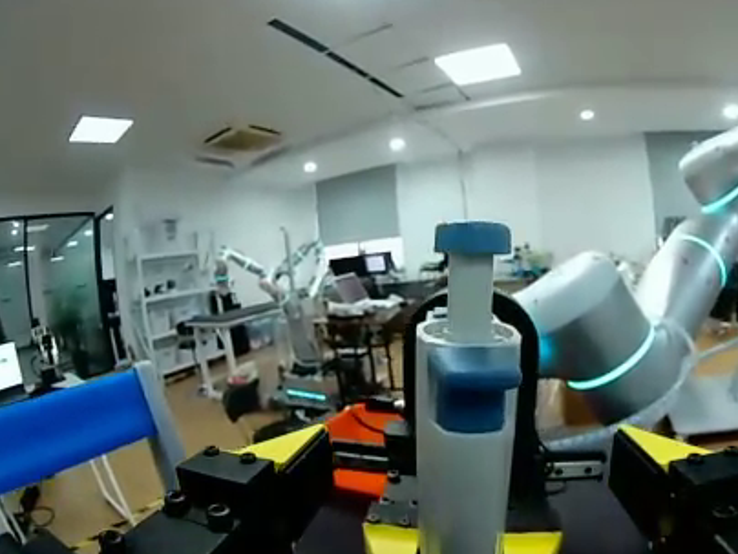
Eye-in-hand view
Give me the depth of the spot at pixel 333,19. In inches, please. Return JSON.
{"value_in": 81.7}
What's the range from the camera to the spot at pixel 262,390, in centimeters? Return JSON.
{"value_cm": 318.3}
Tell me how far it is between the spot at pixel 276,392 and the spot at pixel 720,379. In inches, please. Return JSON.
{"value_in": 131.9}
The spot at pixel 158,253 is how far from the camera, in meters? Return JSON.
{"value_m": 4.341}
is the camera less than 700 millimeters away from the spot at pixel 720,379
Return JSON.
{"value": false}
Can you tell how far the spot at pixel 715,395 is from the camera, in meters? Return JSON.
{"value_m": 1.544}
